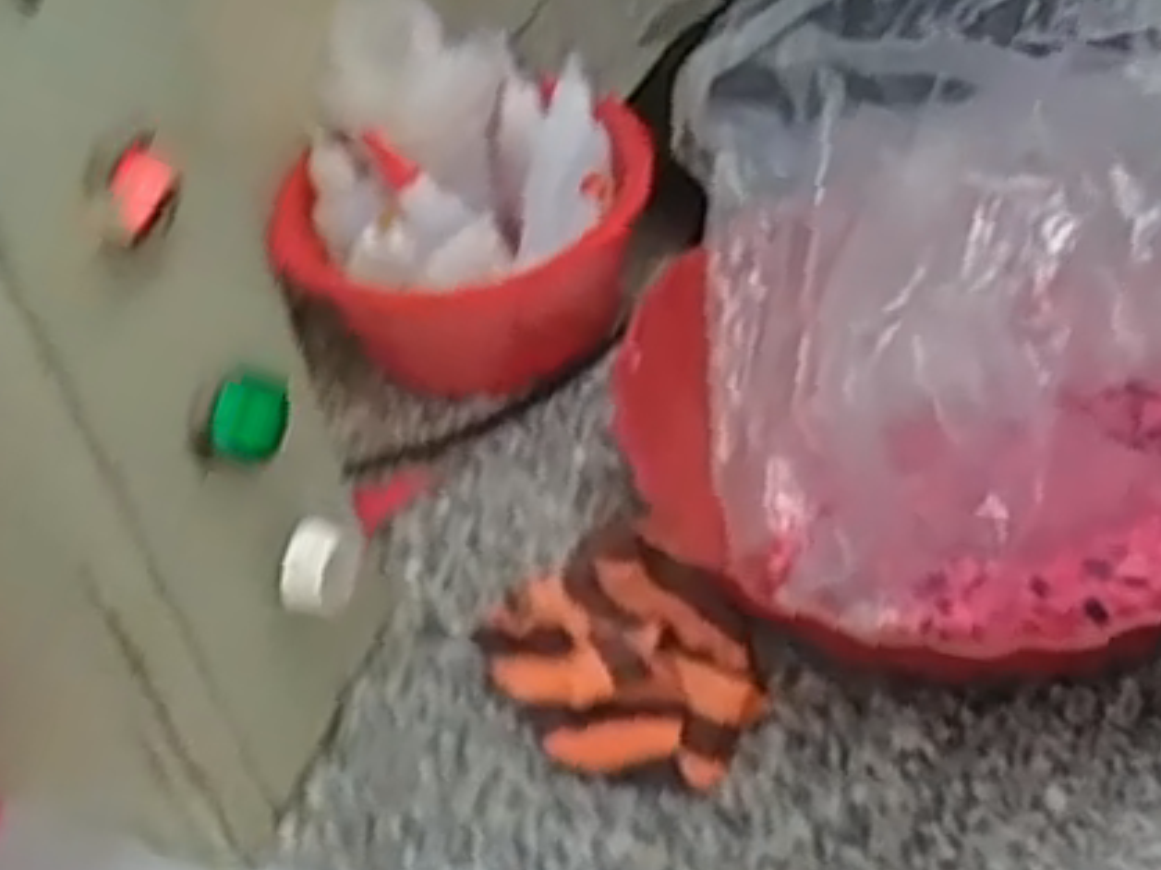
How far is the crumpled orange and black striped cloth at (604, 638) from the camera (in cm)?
54.9
